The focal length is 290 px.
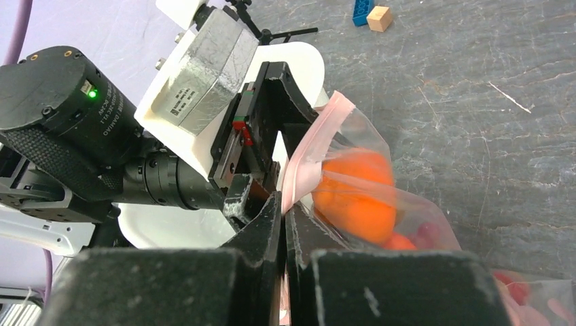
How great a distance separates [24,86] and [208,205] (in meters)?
0.115

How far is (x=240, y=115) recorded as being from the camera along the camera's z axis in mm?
169

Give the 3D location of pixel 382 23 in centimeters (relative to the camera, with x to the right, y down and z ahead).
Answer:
(17.2, -25.2, 52.2)

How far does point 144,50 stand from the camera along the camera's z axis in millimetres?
787

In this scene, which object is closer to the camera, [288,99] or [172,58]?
[172,58]

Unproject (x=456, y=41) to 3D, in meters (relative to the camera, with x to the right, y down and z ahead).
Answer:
(0.262, -0.190, 0.449)

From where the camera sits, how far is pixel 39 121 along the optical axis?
0.135m

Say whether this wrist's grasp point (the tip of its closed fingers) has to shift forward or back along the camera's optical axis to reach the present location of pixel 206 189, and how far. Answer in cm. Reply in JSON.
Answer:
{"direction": "forward", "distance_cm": 3.7}

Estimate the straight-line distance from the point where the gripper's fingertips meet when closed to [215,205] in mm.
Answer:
65

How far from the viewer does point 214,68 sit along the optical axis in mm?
114

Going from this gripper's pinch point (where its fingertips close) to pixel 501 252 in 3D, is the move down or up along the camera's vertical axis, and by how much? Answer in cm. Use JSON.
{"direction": "down", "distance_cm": 7.8}

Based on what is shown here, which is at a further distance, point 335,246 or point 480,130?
point 480,130

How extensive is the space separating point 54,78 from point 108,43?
0.709 meters

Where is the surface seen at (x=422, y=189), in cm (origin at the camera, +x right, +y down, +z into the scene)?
(17.6, 3.3, 37.9)

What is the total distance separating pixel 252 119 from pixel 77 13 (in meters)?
0.744

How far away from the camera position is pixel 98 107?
152 mm

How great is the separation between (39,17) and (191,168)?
0.709 meters

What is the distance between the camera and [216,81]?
115 mm

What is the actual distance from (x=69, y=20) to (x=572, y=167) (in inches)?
36.48

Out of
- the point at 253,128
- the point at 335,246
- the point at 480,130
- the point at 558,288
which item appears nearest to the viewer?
the point at 335,246

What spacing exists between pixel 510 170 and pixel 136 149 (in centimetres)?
38.7

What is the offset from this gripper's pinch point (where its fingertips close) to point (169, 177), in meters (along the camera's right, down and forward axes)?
(-0.073, -0.008, 0.038)

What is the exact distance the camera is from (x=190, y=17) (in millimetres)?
130

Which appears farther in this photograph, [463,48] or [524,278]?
[463,48]

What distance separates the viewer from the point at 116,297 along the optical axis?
31 mm

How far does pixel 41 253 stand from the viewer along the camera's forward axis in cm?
71.3

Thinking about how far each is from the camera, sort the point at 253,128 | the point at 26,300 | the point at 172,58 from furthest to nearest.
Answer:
the point at 26,300 > the point at 253,128 > the point at 172,58
